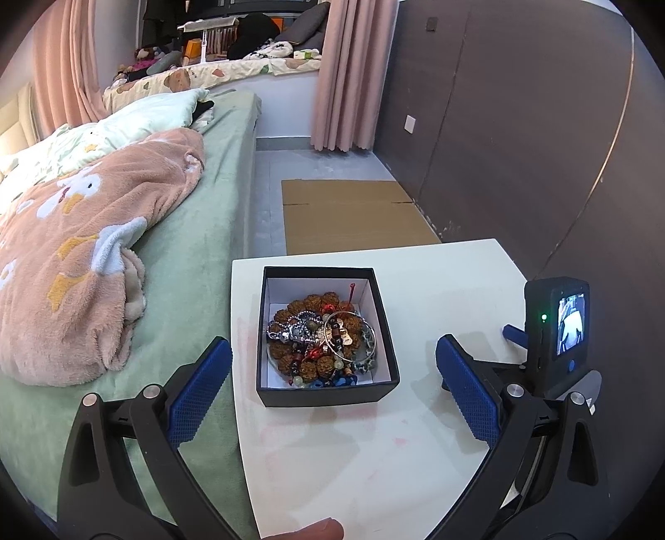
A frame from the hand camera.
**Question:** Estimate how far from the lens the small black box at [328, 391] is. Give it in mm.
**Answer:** 167 millimetres

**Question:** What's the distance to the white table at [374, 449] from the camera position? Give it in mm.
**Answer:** 181 millimetres

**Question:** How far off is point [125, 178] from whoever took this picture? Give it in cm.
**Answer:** 31.0 centimetres

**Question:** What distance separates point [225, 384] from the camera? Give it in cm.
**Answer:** 21.4 centimetres

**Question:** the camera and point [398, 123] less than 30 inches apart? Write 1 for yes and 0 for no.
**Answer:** 0

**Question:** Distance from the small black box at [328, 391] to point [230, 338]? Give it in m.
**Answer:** 0.143 metres

